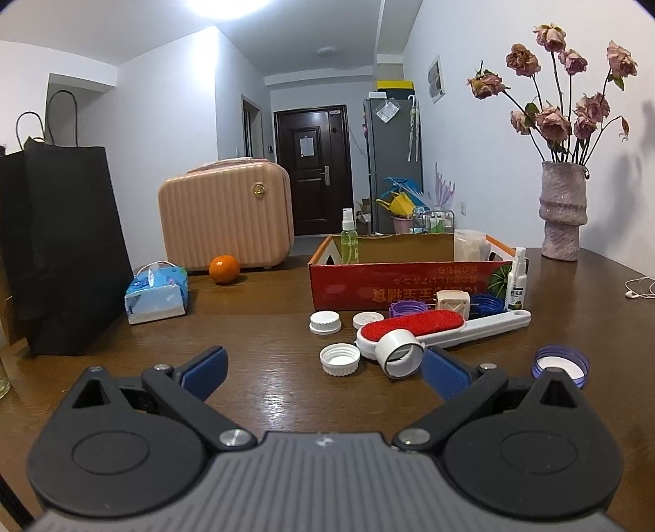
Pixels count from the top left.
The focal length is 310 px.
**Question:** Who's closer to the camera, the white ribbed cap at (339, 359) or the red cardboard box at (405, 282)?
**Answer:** the white ribbed cap

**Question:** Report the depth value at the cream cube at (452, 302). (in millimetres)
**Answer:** 357 mm

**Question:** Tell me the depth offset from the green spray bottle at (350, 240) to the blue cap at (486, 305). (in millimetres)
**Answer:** -214 mm

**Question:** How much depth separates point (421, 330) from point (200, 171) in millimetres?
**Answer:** 341 mm

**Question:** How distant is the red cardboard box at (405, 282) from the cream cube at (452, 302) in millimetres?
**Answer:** 78 mm

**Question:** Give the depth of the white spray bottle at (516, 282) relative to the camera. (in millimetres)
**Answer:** 351 mm

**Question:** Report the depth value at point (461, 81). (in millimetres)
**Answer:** 1514 mm

